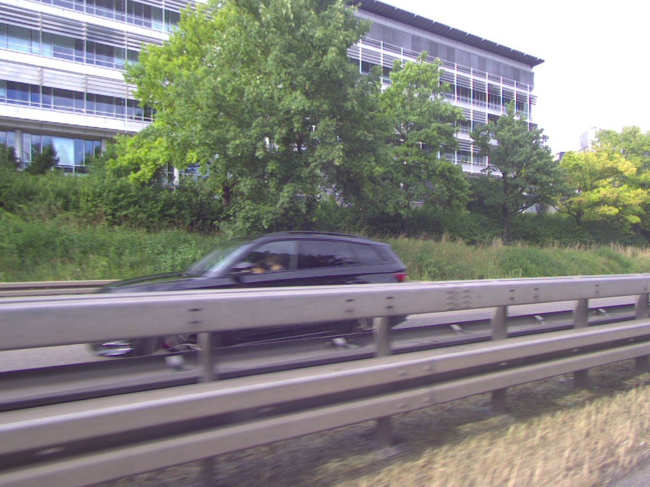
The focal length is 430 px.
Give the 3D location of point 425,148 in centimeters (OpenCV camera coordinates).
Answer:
(652, -600, 2865)

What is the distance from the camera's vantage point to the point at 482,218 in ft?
113

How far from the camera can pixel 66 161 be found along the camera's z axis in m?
29.5

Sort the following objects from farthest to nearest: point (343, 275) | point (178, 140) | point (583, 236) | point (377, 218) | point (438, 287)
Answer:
1. point (583, 236)
2. point (377, 218)
3. point (178, 140)
4. point (438, 287)
5. point (343, 275)

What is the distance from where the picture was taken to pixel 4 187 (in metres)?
17.3

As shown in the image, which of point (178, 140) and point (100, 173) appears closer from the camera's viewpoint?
point (178, 140)

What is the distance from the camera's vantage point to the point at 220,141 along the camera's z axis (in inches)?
563

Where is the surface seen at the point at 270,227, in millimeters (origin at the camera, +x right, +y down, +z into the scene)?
(-2141, -603, 16908)

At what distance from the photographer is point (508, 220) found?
38.6 m

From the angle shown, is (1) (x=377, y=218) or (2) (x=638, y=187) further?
(2) (x=638, y=187)

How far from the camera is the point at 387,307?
298 cm

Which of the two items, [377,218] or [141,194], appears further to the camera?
[377,218]

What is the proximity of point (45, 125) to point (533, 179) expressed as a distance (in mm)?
34576

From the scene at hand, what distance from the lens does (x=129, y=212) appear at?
1952 cm

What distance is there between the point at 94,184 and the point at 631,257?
3571cm

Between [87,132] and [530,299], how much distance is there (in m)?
32.8

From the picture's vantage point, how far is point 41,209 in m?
18.0

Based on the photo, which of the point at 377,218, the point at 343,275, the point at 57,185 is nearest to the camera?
the point at 343,275

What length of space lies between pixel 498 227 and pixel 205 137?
2932 centimetres

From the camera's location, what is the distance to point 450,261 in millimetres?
21877

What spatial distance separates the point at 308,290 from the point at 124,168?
22.5 meters

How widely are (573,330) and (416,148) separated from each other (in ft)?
80.6

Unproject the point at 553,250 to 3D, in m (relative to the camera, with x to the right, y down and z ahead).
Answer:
(14.95, 0.45, 29.34)
